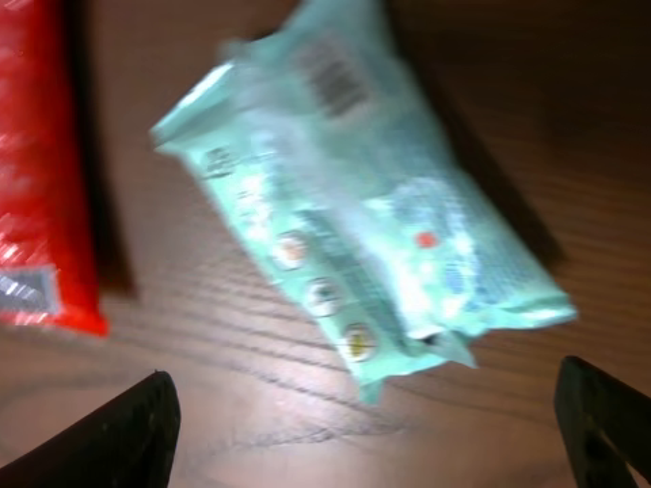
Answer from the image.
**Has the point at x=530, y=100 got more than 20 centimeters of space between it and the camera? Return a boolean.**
False

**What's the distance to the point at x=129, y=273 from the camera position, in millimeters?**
179 millimeters.

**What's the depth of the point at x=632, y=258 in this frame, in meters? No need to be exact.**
0.15 meters.

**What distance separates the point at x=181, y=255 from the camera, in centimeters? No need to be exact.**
17 centimeters.

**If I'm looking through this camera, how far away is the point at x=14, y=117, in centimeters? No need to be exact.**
14 centimeters.

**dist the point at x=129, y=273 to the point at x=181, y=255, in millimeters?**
23 millimeters.

